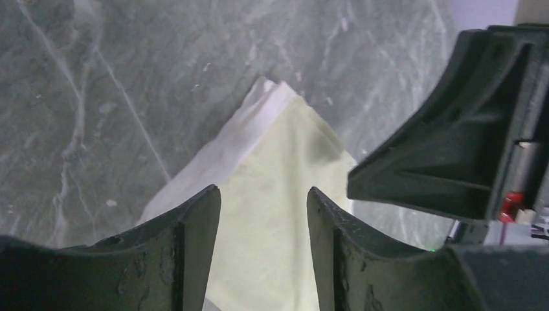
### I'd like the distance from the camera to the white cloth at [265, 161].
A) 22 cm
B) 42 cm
A) 22 cm

